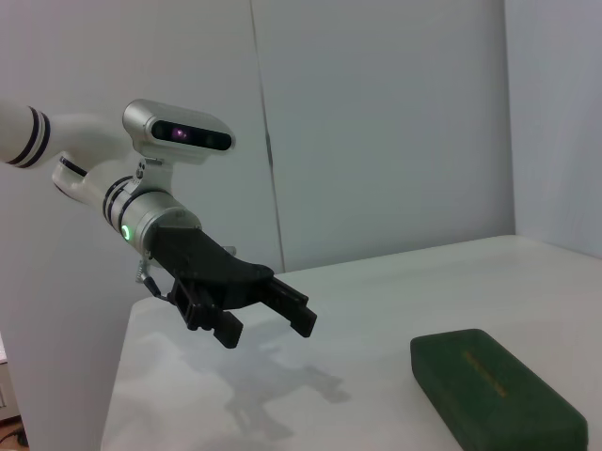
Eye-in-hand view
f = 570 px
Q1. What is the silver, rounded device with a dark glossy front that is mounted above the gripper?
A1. A depth camera

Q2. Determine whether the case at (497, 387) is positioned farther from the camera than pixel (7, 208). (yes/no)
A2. no

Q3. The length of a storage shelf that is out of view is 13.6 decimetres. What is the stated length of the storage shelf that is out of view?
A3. The stated length of the storage shelf is 13.6 decimetres.

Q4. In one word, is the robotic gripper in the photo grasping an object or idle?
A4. Idle

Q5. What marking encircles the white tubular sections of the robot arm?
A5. Dark rings

